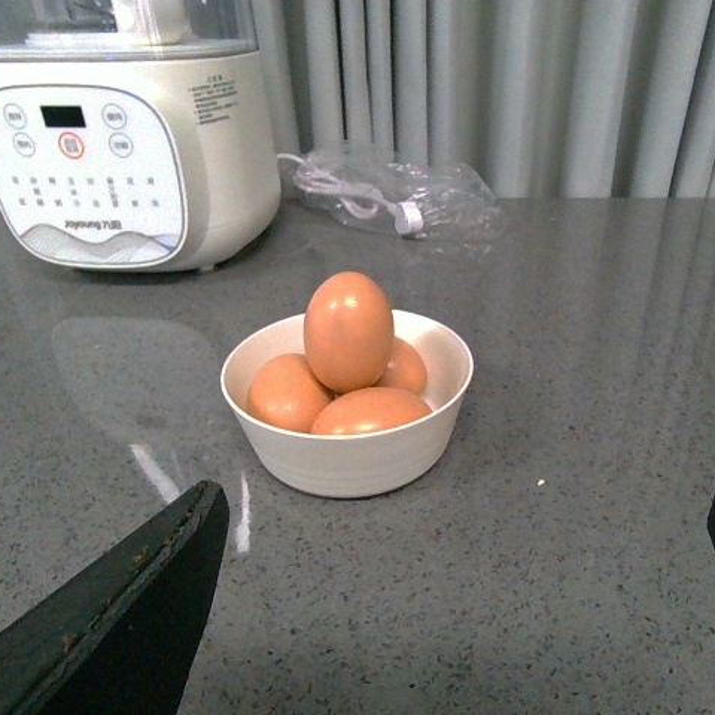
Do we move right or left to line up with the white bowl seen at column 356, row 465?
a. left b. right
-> a. left
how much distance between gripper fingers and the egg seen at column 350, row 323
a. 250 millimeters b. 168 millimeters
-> b. 168 millimeters
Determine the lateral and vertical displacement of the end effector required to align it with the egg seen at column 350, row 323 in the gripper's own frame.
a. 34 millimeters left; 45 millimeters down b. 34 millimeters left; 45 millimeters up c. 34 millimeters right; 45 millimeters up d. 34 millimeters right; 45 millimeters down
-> a. 34 millimeters left; 45 millimeters down
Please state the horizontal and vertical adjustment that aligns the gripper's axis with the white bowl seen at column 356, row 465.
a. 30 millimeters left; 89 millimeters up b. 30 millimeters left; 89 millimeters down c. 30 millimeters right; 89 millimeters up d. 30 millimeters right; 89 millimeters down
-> b. 30 millimeters left; 89 millimeters down
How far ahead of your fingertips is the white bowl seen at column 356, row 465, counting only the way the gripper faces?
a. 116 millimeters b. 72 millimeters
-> a. 116 millimeters
